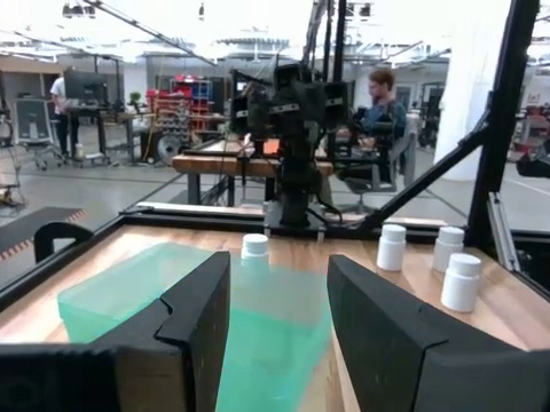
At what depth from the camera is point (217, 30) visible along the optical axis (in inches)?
190.80

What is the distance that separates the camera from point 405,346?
63mm

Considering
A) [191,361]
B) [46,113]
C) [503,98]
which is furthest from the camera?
[46,113]

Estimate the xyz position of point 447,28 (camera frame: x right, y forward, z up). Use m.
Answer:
(2.097, 4.662, 2.176)

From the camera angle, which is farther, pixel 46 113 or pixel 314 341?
pixel 46 113

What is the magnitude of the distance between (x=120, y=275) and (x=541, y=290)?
60.5cm

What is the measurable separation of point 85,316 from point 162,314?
0.33 m

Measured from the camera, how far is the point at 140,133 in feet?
16.52

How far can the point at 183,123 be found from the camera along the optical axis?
15.321 ft

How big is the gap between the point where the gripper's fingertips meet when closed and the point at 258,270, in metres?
0.37

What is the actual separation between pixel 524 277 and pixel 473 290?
16.9 centimetres

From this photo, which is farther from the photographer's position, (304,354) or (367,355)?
(304,354)

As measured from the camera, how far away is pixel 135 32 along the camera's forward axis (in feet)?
15.82

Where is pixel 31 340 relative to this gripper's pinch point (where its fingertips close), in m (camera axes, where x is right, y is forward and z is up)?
(-0.282, 0.293, -0.135)

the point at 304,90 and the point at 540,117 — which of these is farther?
the point at 540,117

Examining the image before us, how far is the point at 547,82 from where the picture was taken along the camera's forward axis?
467.0 cm

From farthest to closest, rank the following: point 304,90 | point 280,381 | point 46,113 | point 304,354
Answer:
point 46,113
point 304,90
point 304,354
point 280,381

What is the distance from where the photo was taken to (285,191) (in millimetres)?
764

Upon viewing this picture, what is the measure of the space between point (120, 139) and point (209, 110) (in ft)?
5.21

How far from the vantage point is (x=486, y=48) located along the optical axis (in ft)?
13.02

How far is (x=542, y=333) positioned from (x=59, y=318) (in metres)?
0.60

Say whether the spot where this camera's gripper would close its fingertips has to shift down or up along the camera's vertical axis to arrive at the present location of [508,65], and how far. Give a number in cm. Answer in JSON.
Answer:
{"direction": "up", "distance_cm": 26.1}

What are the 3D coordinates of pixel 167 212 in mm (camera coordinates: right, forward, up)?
(-251, 852, -15)

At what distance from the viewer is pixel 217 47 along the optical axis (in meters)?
4.92

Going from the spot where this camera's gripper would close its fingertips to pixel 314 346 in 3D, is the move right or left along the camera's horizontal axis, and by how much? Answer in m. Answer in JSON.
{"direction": "right", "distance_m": 0.041}

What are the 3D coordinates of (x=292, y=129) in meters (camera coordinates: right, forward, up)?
(0.027, 0.592, 0.120)

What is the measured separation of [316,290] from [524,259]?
50.3cm
